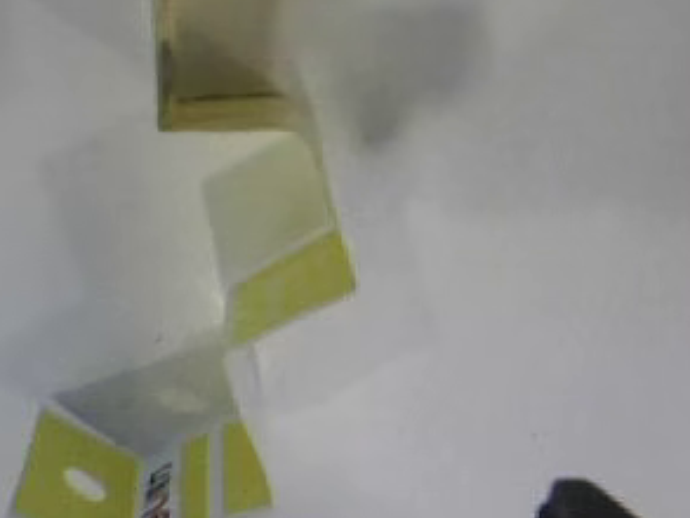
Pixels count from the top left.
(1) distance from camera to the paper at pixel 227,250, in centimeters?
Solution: Depth: 19.7 cm.
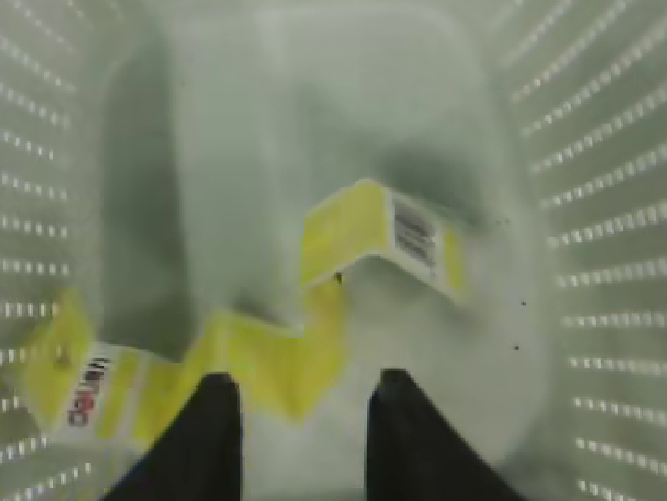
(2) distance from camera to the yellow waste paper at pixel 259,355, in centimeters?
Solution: Depth: 20.1 cm.
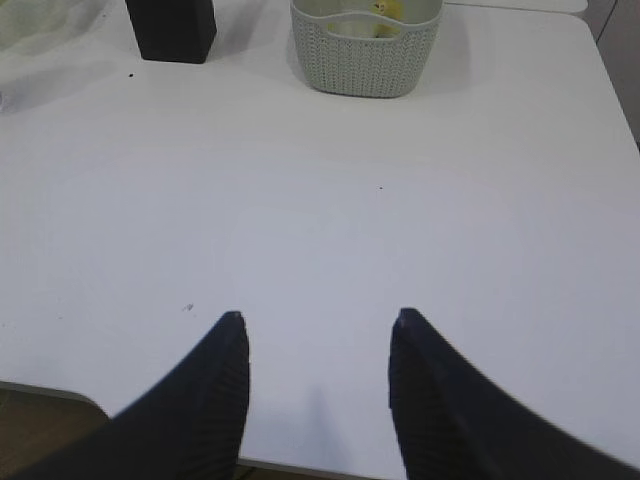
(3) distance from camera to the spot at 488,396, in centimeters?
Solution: Depth: 8.0 cm.
